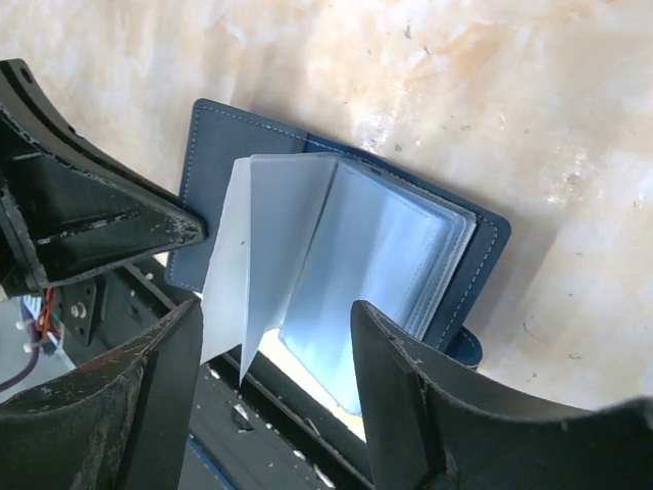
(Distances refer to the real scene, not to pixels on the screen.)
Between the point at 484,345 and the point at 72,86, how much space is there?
1.152ft

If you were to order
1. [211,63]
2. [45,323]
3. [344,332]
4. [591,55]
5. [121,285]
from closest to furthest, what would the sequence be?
[591,55] → [344,332] → [211,63] → [121,285] → [45,323]

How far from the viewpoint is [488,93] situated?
16.9 cm

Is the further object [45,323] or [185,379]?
[45,323]

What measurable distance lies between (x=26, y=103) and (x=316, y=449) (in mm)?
226

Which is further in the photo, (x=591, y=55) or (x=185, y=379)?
(x=591, y=55)

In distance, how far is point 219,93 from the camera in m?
0.246

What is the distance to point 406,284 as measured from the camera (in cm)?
18.1

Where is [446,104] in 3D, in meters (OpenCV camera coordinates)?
(0.047, -0.055, 0.178)

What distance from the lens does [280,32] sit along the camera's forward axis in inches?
8.59

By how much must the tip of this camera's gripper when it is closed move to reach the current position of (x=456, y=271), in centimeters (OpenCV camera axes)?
(6.6, -1.2, 2.3)

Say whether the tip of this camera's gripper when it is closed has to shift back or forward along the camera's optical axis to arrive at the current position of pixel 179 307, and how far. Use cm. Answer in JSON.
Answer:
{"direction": "back", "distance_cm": 1.9}

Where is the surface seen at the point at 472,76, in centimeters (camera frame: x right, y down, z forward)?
(5.5, -6.3, 17.1)

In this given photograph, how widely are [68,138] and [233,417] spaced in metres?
0.185

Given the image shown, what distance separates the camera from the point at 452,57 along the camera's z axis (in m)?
0.174

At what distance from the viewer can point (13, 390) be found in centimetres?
36.2

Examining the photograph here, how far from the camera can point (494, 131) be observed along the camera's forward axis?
0.169 metres

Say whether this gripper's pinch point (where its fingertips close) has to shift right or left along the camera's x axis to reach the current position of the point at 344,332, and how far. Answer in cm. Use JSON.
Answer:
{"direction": "right", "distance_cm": 2.5}

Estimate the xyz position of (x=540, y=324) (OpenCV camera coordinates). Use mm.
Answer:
(78, 29, 168)

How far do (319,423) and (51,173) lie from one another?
183 millimetres

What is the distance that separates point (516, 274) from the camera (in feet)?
0.559

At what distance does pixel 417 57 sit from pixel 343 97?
37mm

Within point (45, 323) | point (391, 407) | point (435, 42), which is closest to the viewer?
point (391, 407)

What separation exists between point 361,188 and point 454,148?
4.0 centimetres

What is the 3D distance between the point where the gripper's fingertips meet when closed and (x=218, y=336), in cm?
5.4

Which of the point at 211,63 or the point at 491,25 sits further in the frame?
the point at 211,63

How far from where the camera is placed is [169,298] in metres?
0.305
